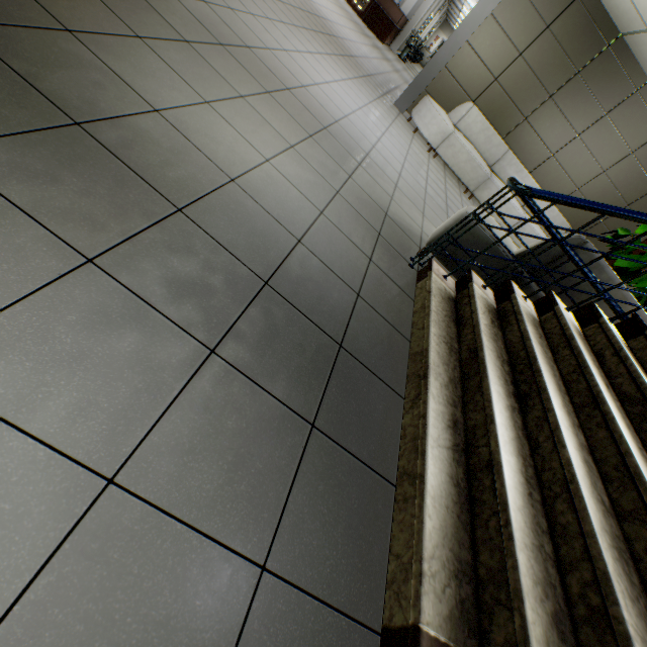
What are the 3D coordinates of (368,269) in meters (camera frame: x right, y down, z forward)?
(0.33, -0.39, 2.36)

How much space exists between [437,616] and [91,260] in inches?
64.0

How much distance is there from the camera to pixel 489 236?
9.28 feet

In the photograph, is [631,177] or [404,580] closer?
[404,580]

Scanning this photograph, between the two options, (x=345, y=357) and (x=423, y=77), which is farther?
(x=423, y=77)

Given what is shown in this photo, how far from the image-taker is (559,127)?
6.67 meters

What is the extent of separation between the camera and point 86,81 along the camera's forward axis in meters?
1.50

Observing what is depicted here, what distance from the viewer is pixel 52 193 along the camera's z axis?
1120 millimetres

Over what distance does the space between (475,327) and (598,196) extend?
7669 mm

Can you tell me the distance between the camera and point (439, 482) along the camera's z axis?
1.37m

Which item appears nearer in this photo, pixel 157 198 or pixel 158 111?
pixel 157 198

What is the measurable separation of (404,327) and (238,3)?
4132 millimetres

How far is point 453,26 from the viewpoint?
85.0ft

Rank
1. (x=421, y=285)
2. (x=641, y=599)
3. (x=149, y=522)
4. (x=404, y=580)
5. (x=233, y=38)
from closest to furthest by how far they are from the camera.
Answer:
(x=149, y=522) → (x=404, y=580) → (x=641, y=599) → (x=421, y=285) → (x=233, y=38)

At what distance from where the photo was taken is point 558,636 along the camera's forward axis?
1.09 metres

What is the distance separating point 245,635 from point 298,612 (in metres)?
0.17

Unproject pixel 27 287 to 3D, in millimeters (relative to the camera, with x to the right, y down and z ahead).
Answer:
(-852, -103, 932)

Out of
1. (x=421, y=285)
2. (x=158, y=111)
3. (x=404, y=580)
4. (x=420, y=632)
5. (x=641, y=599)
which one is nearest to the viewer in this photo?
(x=420, y=632)

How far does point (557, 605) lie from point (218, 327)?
162cm

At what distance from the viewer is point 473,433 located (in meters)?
1.68

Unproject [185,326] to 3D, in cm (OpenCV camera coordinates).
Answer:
(-51, 1, 119)

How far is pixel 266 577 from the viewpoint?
3.10 feet

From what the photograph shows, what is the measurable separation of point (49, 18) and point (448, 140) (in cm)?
672
